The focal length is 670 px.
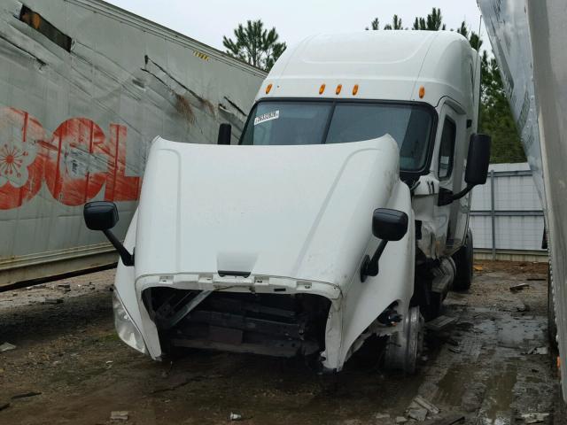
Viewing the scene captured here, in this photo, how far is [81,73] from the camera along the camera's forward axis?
23.7 ft

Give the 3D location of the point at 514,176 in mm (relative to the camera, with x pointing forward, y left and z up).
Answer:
(14367, -4969, 773)

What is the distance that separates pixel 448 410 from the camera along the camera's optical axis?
5.08 meters

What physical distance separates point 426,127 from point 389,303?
2315 mm

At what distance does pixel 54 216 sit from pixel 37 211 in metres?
0.24

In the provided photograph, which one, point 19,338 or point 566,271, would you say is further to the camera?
point 19,338

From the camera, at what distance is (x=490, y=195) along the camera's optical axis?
48.1 ft

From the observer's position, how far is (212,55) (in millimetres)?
9531

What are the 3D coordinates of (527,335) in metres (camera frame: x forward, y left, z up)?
(7.63, -2.79, -1.40)

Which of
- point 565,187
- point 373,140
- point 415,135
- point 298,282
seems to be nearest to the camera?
point 565,187

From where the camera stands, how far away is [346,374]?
233 inches

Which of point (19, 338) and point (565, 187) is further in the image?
point (19, 338)

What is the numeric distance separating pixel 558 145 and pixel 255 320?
287 centimetres

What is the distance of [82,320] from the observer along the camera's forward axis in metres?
8.54

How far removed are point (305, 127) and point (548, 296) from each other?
10.1 feet

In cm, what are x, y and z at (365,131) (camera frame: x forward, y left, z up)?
(641, -79, 78)

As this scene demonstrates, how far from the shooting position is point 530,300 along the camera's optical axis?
9953mm

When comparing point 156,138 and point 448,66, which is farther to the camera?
point 448,66

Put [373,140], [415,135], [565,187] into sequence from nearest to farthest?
[565,187] → [373,140] → [415,135]

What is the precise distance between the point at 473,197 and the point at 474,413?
1038 cm

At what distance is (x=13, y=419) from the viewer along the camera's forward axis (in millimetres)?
4898

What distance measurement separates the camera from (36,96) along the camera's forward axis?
6.64 meters

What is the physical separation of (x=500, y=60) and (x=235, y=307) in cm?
312
